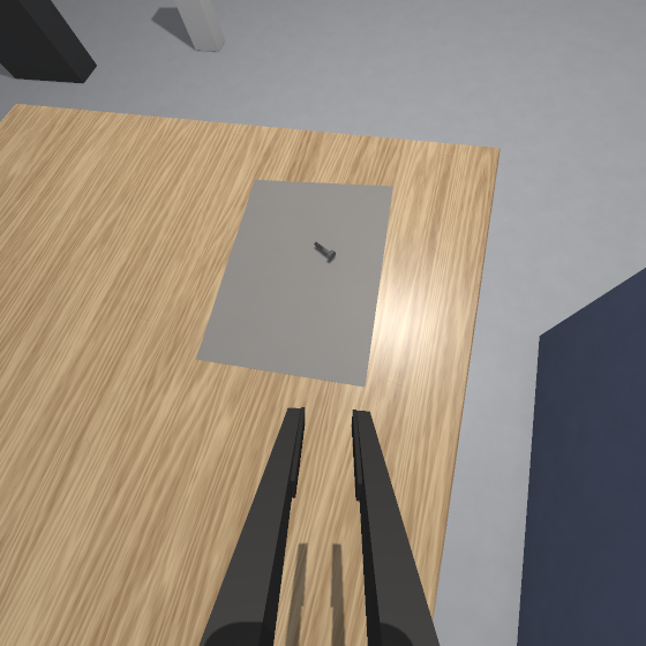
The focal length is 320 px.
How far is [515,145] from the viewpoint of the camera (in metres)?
1.181

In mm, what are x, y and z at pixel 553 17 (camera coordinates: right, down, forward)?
(1008, -1337, 1403)

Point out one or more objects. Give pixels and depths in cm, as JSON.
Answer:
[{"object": "bolt", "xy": [327, 252], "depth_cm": 39.9}]

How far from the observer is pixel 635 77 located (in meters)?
1.222

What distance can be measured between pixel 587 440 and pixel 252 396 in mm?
665

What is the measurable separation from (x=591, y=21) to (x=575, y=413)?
1738mm

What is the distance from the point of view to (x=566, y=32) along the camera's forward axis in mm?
1358

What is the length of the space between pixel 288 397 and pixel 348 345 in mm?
88

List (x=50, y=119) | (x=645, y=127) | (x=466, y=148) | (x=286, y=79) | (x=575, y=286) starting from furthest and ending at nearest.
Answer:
(x=286, y=79) > (x=645, y=127) > (x=575, y=286) > (x=50, y=119) > (x=466, y=148)

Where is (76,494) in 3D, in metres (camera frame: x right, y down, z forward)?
(-0.263, 0.183, 0.341)

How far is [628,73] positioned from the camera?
123.5 cm

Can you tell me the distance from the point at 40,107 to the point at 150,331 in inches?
22.27

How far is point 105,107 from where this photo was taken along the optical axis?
1591 millimetres

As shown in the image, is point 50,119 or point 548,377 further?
point 548,377

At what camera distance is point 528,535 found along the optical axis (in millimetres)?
747

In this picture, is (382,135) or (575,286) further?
(382,135)

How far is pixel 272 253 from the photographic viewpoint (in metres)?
0.419

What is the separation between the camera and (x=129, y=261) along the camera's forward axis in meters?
0.446
